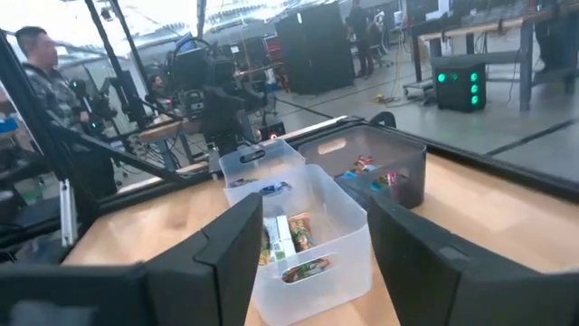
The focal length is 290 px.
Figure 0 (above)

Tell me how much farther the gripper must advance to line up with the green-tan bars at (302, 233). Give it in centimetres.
It's 22.9 cm.
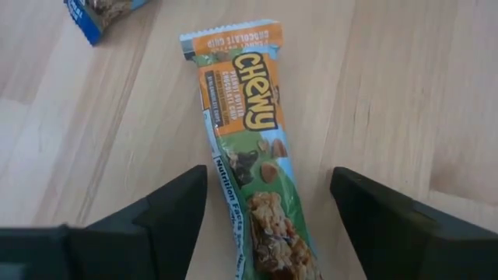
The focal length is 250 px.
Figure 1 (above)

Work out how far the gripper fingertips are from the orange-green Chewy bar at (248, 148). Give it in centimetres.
roughly 2.6 cm
